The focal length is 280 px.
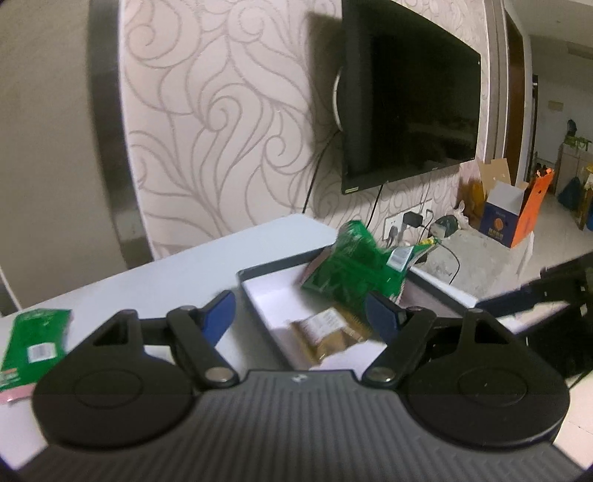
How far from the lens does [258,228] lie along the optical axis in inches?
18.95

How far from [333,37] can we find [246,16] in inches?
9.23

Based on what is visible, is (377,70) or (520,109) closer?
(377,70)

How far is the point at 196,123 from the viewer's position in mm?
468

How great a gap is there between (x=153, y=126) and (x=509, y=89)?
6.812ft

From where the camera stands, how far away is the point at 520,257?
112.9 centimetres

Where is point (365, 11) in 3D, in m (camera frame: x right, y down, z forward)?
(0.153, -0.509, 0.477)

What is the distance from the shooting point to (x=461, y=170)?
1222 mm

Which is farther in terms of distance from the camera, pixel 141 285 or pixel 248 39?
pixel 248 39

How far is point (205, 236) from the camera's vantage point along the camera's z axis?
566 mm

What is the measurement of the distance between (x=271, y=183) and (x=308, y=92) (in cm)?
23.1

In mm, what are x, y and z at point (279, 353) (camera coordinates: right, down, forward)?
(-17, 101, 210)

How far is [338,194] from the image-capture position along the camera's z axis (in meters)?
0.749

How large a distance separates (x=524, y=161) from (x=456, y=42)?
274.7cm

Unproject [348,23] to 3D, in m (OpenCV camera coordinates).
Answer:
(0.105, -0.449, 0.470)

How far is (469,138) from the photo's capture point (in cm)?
100.2

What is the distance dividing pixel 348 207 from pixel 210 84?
0.505 meters

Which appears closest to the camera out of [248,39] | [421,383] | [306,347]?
[421,383]

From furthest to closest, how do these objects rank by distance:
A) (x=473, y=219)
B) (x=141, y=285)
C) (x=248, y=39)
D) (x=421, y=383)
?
1. (x=473, y=219)
2. (x=248, y=39)
3. (x=141, y=285)
4. (x=421, y=383)

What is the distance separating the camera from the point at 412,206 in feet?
3.289

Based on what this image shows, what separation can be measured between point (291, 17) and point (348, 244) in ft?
1.745

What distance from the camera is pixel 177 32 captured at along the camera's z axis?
1.213 ft

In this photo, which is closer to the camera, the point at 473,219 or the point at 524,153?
the point at 473,219
